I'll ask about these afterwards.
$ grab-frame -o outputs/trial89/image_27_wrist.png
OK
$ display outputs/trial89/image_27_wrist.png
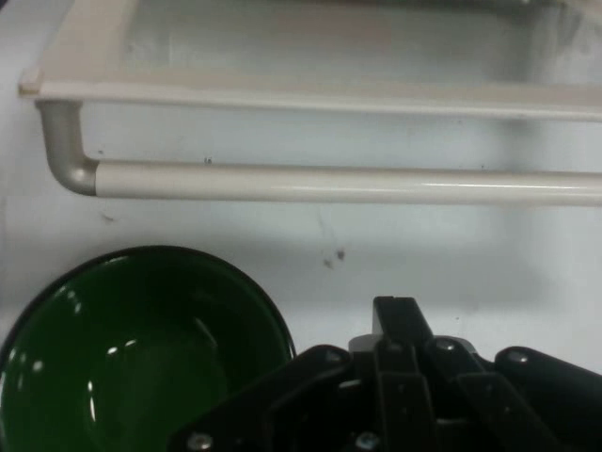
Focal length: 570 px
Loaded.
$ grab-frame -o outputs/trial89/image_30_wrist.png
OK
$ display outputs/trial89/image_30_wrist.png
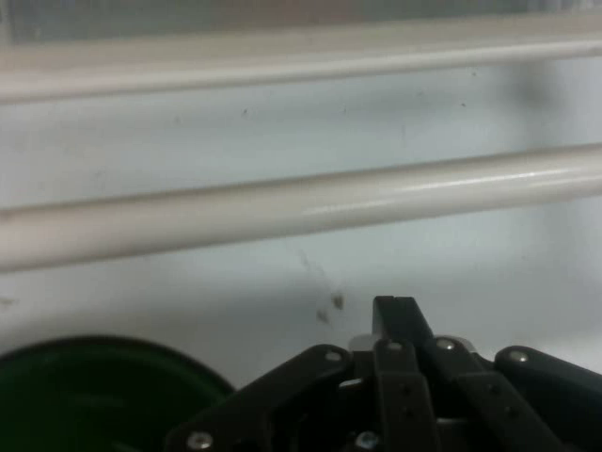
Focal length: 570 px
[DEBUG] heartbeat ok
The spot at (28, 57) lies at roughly 16 centimetres from the camera.
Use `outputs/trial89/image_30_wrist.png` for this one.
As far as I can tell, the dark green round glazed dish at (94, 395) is 23 centimetres from the camera.
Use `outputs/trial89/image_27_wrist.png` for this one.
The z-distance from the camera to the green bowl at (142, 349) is 35 centimetres.
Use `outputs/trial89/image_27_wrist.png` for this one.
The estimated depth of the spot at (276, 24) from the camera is 49 centimetres.
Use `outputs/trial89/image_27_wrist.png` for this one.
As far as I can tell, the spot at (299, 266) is 40 centimetres from the camera.
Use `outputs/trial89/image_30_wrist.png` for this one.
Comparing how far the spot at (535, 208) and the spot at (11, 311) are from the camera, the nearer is the spot at (11, 311).
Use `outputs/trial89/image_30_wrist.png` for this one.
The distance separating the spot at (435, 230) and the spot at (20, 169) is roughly 23 centimetres.
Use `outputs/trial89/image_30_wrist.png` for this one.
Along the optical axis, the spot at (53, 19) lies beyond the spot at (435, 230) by 5 centimetres.
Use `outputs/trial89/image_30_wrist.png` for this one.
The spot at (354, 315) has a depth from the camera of 29 centimetres.
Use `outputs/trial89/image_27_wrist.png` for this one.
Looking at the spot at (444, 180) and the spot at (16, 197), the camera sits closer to the spot at (444, 180).
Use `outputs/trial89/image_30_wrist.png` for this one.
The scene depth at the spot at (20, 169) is 32 centimetres.
